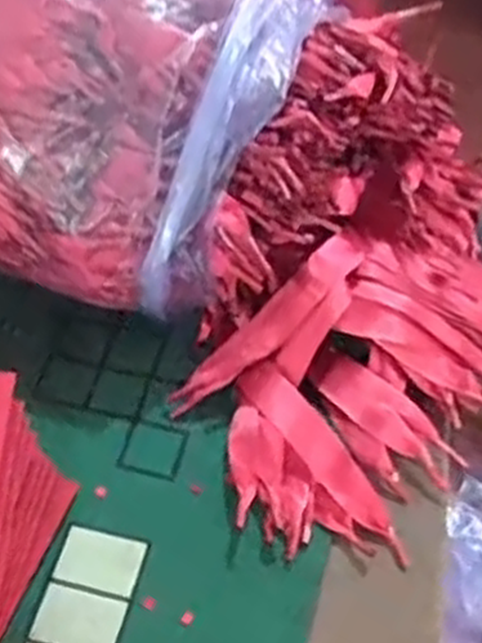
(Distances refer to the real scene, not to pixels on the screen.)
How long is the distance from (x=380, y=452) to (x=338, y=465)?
1.09 inches

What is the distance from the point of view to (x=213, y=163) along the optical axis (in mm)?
431

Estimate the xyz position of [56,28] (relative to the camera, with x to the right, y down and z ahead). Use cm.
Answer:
(-8.6, -13.4, 43.2)

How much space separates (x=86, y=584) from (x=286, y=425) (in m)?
0.123

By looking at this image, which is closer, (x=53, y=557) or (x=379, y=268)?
(x=53, y=557)

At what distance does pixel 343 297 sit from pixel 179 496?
0.134 meters

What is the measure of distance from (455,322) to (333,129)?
121 millimetres

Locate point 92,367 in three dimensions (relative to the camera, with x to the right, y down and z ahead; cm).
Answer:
(-8.2, 2.6, 49.0)

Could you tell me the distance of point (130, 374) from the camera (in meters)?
0.485

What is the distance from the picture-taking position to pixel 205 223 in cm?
44.5

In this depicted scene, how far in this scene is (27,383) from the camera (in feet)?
1.572

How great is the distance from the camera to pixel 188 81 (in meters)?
0.436

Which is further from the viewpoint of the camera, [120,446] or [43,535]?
[120,446]

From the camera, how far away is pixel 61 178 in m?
0.429

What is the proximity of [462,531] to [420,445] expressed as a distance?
30.6 cm

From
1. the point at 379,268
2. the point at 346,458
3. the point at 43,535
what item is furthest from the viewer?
the point at 379,268

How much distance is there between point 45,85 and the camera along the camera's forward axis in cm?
42.9

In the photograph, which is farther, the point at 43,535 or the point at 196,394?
the point at 196,394

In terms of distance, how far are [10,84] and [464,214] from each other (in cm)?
25.7

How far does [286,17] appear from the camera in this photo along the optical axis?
18.28 inches

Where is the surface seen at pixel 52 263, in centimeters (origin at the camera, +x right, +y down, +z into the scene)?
(-9.4, -2.8, 44.9)

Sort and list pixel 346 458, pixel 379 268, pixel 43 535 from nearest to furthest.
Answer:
pixel 43 535, pixel 346 458, pixel 379 268

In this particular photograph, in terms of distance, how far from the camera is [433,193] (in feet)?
1.745
